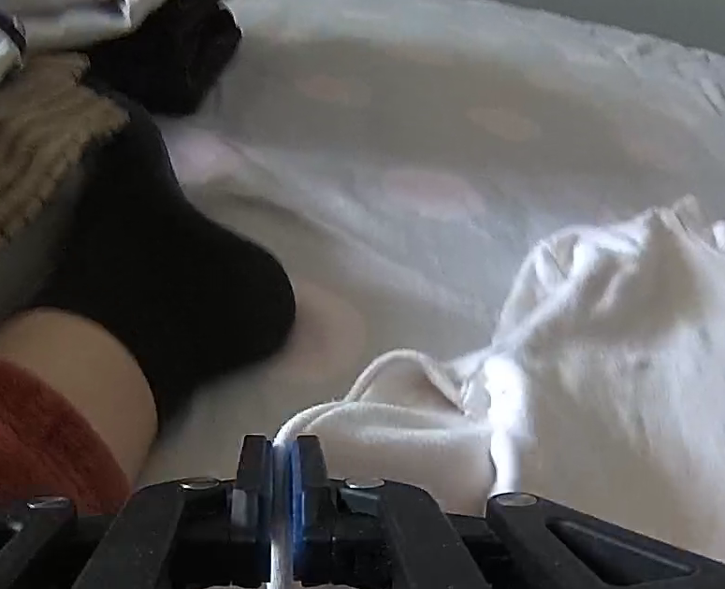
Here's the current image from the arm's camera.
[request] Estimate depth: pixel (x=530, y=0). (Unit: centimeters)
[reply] 184.9
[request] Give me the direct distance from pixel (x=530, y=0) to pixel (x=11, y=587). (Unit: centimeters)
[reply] 205.8
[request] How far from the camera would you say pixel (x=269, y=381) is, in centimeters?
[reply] 30.2
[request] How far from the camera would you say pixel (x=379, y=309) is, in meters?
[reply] 0.356
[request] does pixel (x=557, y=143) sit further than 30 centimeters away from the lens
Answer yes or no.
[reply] Yes.
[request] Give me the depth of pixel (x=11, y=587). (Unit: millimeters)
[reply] 67
